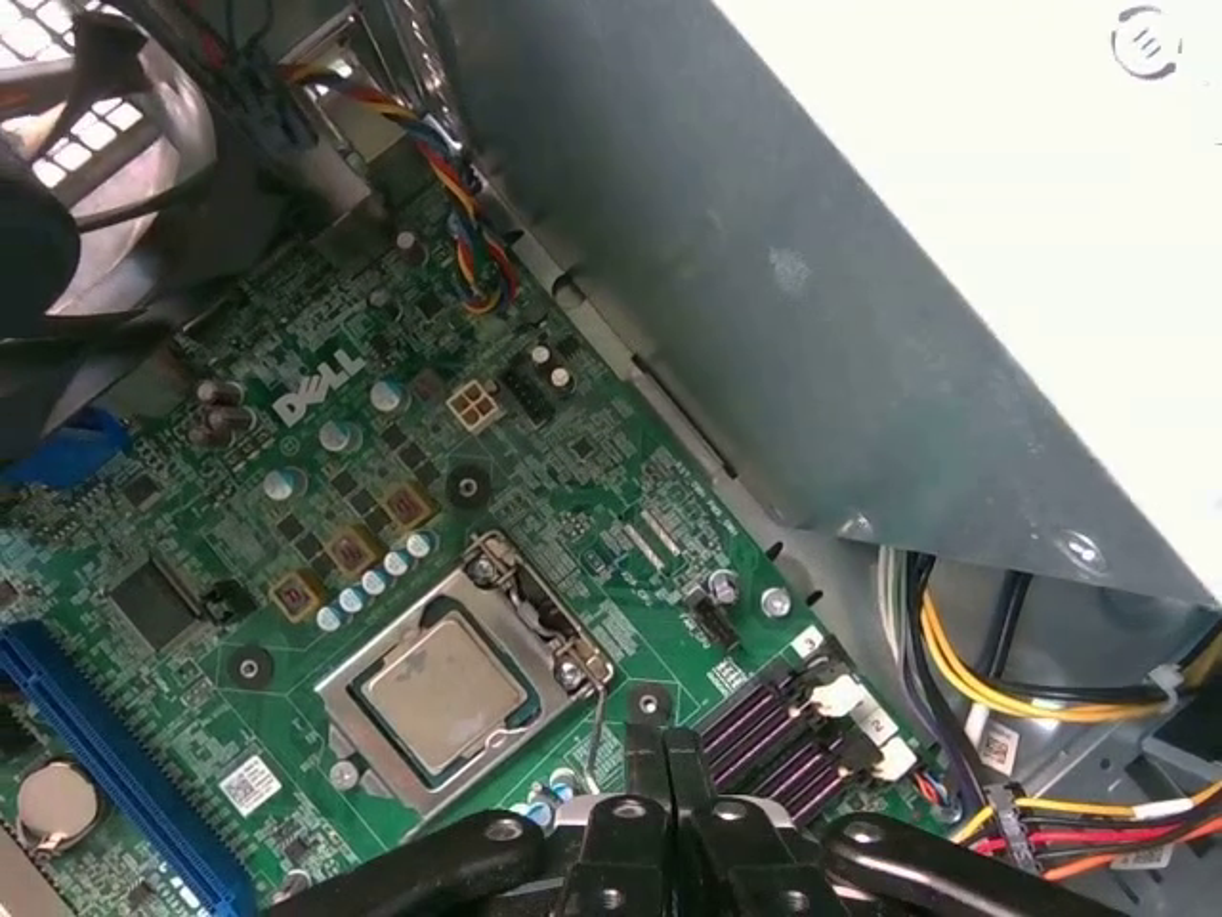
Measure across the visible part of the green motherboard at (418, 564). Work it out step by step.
Real span ≈ 15.5 cm
Edge pixels: (177, 786), (619, 380)
Span in the image = √((619 - 177)² + (786 - 380)²) = 600 px
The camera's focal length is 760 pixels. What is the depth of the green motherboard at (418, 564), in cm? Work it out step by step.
Distance from the camera = focal length · real span / span in the image = 760 · 15.5 / 600 = 19.6 cm
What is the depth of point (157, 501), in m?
0.194
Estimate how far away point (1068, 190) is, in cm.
6.1
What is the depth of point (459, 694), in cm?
18.8
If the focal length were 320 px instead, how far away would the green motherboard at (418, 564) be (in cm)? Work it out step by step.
Distance from the camera = focal length · real span / span in the image = 320 · 15.5 / 600 = 8.3 cm
